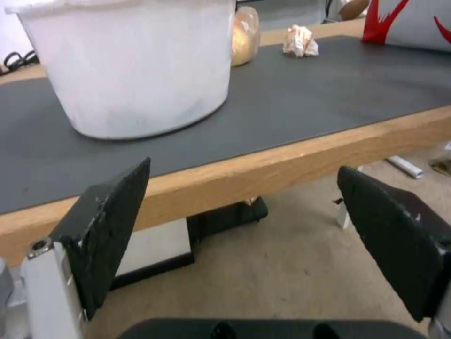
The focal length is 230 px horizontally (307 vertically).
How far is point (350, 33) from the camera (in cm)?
60.6
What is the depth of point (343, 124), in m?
0.212
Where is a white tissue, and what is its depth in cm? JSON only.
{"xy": [299, 43], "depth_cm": 41.7}
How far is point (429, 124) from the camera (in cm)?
21.1
